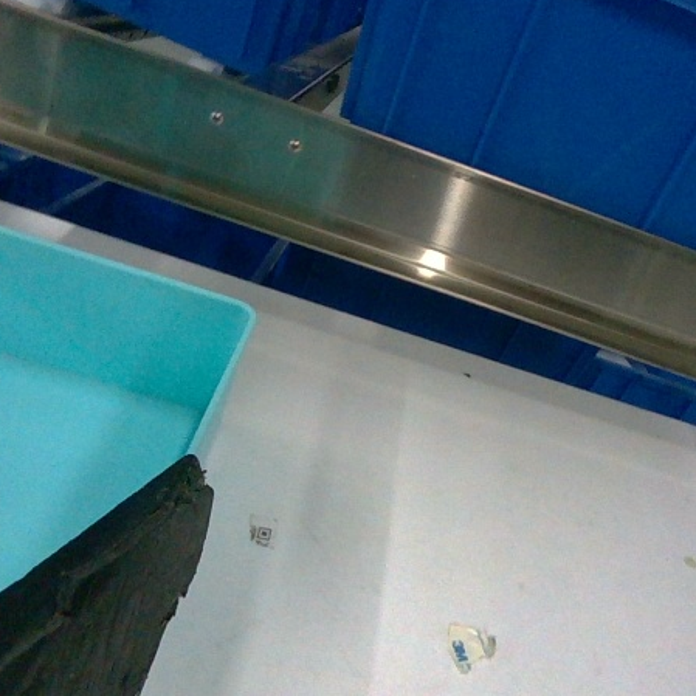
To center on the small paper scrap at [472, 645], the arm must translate right.
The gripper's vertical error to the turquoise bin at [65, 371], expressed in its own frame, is 15.6 cm down.
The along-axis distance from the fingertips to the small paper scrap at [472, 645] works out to 14.9 cm.
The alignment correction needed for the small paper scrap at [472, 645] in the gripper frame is 2.5 cm to the right and 27.1 cm down.
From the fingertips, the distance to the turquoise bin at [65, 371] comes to 39.0 cm.
